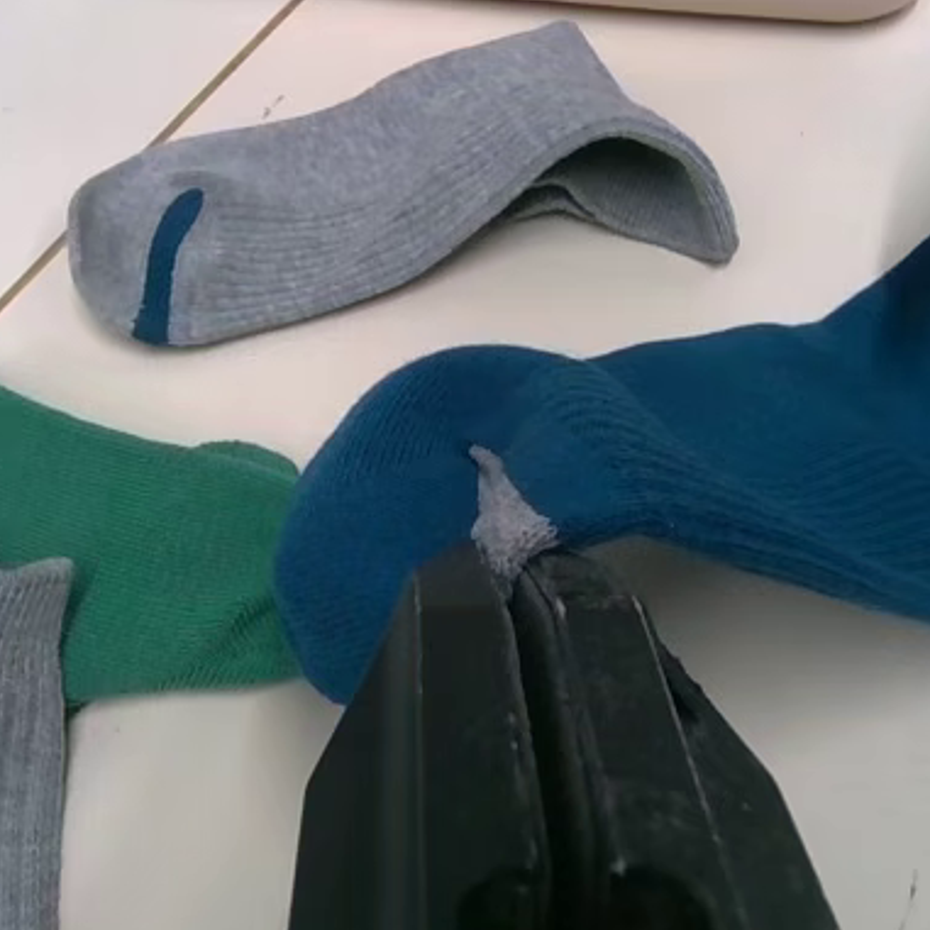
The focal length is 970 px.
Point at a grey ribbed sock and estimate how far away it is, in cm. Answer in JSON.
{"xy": [220, 235], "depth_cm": 23.6}
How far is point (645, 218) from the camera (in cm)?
22.1
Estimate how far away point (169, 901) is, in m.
0.152
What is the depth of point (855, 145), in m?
0.235
